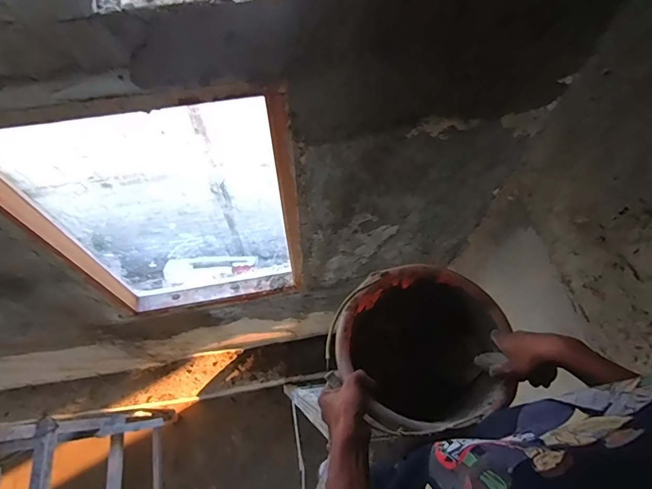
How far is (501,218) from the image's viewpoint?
137.9cm

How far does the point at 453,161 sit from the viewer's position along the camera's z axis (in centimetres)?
119.1

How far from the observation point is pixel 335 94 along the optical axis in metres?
0.882

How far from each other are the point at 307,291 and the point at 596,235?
1194 millimetres

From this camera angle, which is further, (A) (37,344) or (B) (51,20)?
(A) (37,344)

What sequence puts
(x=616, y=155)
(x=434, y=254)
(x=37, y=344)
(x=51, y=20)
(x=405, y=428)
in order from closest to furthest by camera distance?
(x=405, y=428), (x=51, y=20), (x=616, y=155), (x=434, y=254), (x=37, y=344)

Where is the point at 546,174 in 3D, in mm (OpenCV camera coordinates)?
(591, -186, 1123)

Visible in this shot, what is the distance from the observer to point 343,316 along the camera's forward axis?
0.684 meters

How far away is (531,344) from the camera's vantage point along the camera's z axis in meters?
0.563

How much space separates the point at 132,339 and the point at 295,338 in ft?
2.895

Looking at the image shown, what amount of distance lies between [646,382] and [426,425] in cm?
33.9

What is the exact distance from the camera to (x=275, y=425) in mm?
2403

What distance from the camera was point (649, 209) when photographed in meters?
0.803

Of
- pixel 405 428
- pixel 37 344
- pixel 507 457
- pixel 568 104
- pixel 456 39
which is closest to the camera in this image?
pixel 507 457

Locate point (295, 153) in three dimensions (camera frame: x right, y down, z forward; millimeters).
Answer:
(-76, -223, 1026)

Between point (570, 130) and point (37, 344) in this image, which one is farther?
point (37, 344)

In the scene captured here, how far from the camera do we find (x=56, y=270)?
1.339 metres

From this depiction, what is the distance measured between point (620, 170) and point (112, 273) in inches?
62.92

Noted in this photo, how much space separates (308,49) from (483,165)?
67.8cm

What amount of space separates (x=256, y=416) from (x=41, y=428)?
128.9cm

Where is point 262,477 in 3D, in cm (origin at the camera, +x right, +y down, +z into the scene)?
(-35.9, 130.9, 234.2)

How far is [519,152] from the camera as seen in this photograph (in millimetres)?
1161

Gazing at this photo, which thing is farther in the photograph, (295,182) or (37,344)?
(37,344)
